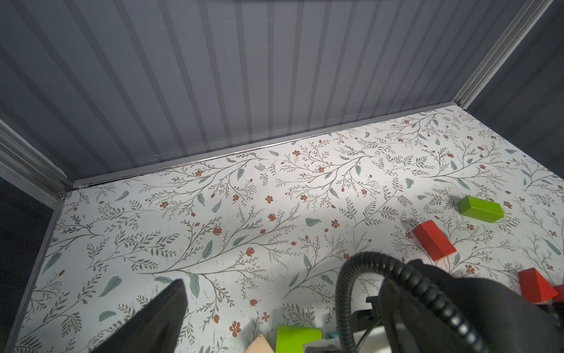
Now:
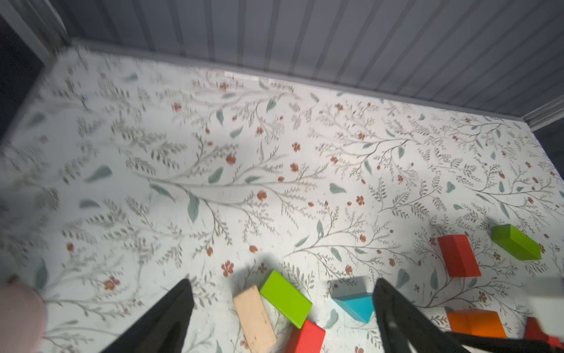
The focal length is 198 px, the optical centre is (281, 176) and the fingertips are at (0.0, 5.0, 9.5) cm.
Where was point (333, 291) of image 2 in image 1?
[333, 315]
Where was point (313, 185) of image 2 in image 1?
[291, 226]
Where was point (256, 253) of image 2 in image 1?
[257, 305]
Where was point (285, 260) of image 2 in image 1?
[283, 302]
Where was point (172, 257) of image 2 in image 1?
[185, 336]
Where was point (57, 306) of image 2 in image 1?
out of view
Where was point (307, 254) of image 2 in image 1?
[301, 289]
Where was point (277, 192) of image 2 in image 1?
[262, 243]
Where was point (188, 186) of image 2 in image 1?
[187, 268]
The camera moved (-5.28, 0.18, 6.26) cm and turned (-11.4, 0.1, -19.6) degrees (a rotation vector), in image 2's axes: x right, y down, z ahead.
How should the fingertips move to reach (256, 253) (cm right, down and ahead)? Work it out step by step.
In image 1: (257, 305)
Lens distortion: small, but non-square pixels can throw off triangulation
Estimated depth ≈ 26.8 cm
Right of the camera ≈ -3.4 cm
Down from the camera ≈ 9.8 cm
From the fingertips = (right, down, depth) − fingertips = (-3.4, 9.8, 26.8) − (0.0, 5.0, 9.5) = (-3.4, 4.8, 17.3) cm
Between the fingers? no
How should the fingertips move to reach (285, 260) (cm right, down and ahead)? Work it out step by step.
In image 1: (283, 302)
Lens distortion: small, but non-square pixels can throw off triangulation
Estimated depth ≈ 27.3 cm
Right of the camera ≈ 0.5 cm
Down from the camera ≈ 10.8 cm
From the fingertips = (right, down, depth) − fingertips = (0.5, 10.8, 27.3) − (0.0, 5.0, 9.5) = (0.5, 5.8, 17.8) cm
Between the fingers? no
